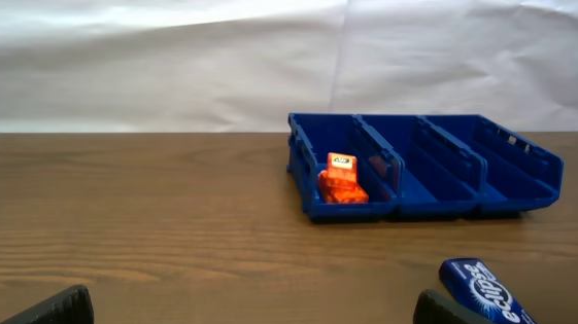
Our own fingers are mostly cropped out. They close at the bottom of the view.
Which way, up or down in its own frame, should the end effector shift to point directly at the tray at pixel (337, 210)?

down

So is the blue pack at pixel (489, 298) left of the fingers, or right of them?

right

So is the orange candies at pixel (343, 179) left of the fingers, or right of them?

right

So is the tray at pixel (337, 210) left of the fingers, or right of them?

right

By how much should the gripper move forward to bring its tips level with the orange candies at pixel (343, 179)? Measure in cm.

29.9 cm

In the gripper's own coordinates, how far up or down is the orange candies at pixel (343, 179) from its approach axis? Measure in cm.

down 9.8 cm

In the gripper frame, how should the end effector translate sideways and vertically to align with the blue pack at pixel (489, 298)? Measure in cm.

right 19.5 cm and down 13.4 cm

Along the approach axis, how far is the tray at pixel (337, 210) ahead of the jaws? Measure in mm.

255 mm

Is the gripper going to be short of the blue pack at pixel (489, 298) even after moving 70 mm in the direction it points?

yes

